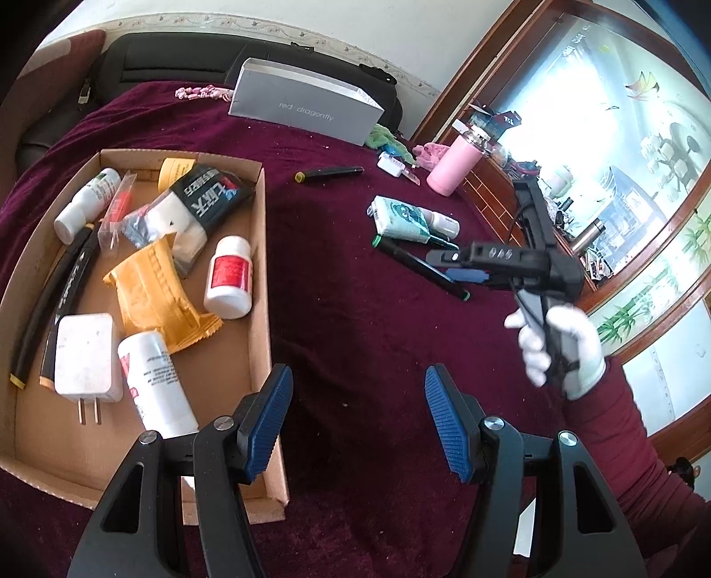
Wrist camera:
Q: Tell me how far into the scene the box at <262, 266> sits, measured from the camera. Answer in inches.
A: approximately 7.1 inches
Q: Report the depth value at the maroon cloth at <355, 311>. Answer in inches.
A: approximately 9.7 inches
